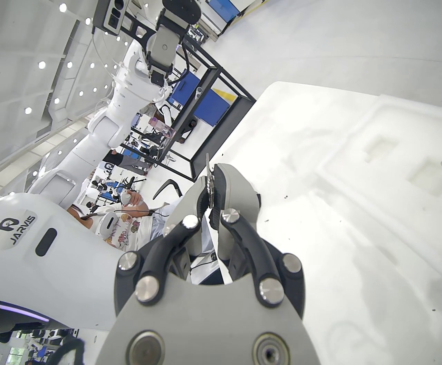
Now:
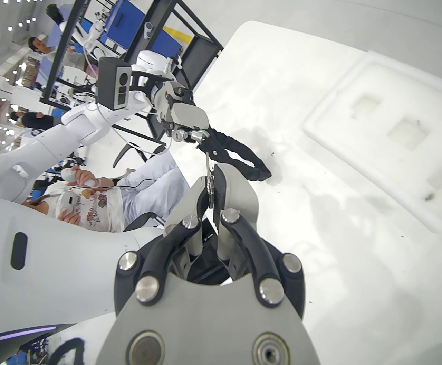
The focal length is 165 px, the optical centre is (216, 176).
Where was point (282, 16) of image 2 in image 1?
[320, 76]
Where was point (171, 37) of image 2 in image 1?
[221, 98]
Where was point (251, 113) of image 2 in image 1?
[270, 157]
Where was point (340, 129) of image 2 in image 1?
[353, 172]
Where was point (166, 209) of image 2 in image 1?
hidden
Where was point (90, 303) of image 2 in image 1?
[85, 311]
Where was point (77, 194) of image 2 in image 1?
[117, 216]
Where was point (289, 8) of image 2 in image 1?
[326, 69]
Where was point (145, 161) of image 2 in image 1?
[179, 196]
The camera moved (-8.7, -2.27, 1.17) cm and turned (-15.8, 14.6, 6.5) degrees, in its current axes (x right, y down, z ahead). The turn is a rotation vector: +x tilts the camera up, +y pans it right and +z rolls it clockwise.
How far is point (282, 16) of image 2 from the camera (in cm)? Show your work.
Match in image 1: (320, 76)
Lens distortion: too large to triangulate
Depth ≈ 117.4 cm
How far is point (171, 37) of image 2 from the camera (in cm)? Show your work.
Match in image 1: (221, 98)
Lens distortion: too large to triangulate
Depth ≈ 167.1 cm
